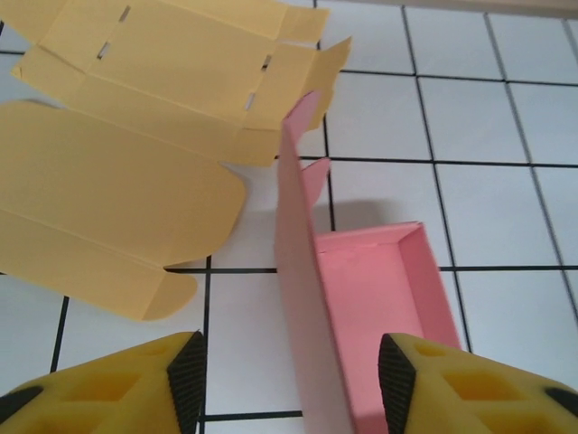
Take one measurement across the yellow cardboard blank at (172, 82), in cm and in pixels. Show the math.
Real span ≈ 26.2 cm
Edges: (27, 82), (333, 82)
Span in pixels = 333 - 27 = 306 px
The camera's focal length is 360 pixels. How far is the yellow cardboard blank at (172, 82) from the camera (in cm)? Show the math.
Depth = focal length * real span / span in pixels = 360 * 26.2 / 306 = 30.8 cm
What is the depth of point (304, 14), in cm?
34.0
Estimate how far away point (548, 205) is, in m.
0.33
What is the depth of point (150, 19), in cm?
34.0
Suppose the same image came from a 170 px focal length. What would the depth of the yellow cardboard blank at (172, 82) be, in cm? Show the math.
Depth = focal length * real span / span in pixels = 170 * 26.2 / 306 = 14.6 cm
